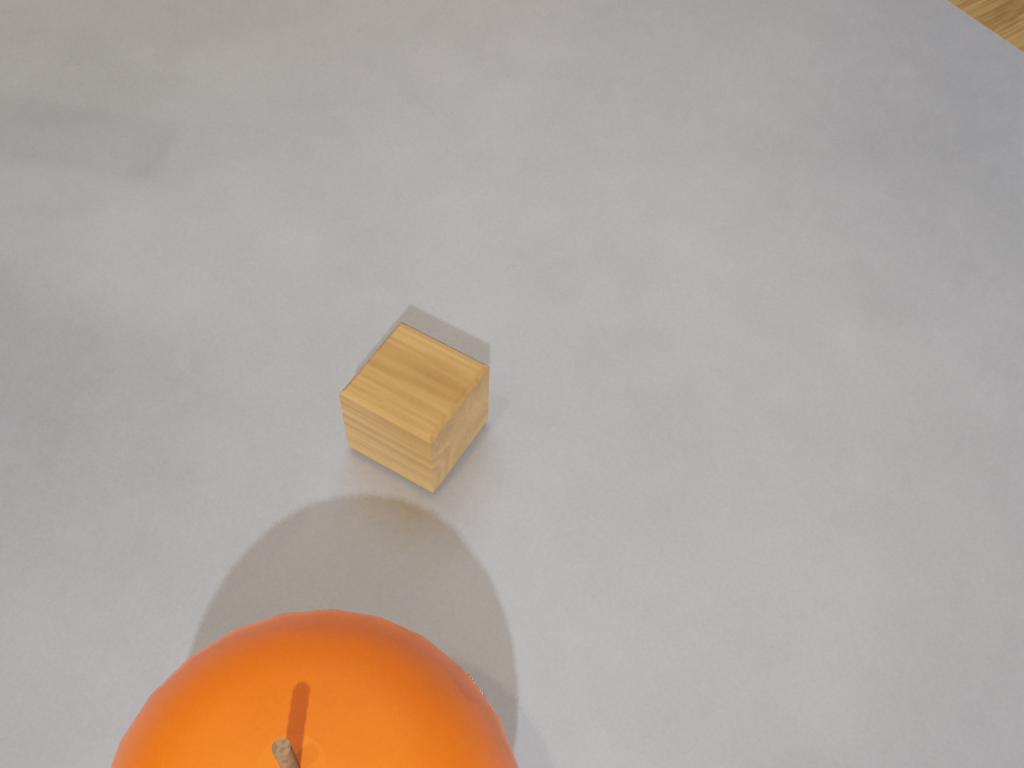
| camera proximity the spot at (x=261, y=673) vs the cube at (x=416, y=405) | The spot at (x=261, y=673). |
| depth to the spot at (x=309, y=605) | 0.230 m. |
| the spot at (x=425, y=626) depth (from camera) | 0.228 m. |
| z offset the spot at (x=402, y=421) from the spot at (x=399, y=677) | 0.066 m. |
